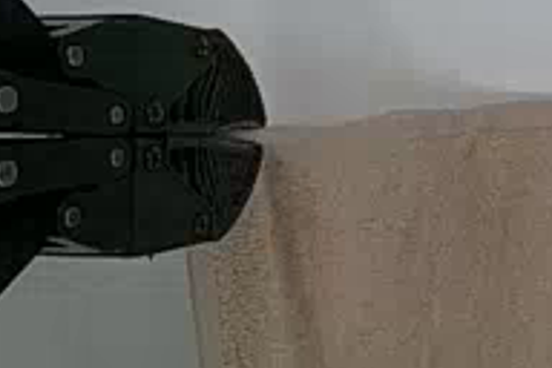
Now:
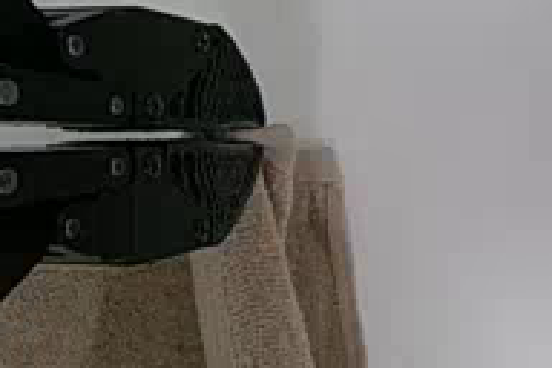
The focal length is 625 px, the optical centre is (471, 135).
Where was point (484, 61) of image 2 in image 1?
out of view
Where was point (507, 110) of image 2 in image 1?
out of view
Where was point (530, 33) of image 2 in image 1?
out of view
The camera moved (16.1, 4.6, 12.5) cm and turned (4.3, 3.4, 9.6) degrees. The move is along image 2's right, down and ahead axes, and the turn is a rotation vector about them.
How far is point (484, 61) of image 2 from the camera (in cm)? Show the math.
In image 1: out of view, so can't triangulate
Depth ≈ 32.8 cm
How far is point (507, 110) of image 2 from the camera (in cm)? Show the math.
In image 1: out of view, so can't triangulate
Depth ≈ 33.7 cm
